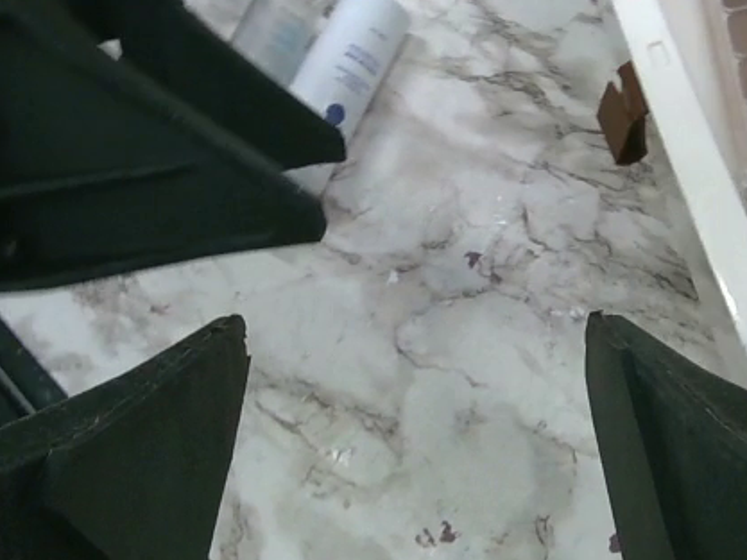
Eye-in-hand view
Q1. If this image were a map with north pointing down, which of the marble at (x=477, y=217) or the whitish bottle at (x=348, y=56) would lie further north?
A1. the marble

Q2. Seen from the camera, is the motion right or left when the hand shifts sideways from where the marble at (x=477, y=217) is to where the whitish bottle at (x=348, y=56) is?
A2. left

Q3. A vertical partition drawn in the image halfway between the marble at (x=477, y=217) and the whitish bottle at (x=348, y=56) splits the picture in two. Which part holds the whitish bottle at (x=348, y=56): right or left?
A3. left

